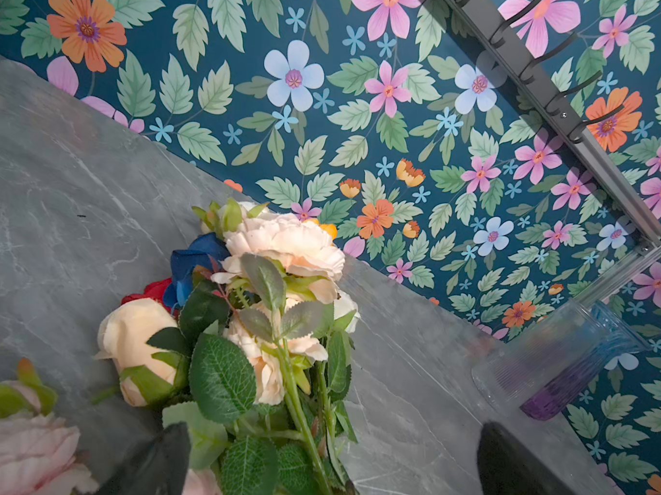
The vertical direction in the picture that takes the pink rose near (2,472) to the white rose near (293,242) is up.
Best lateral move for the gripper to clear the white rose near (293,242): right.
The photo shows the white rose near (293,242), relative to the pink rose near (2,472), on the right.
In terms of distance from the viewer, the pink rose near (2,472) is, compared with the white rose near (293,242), closer.
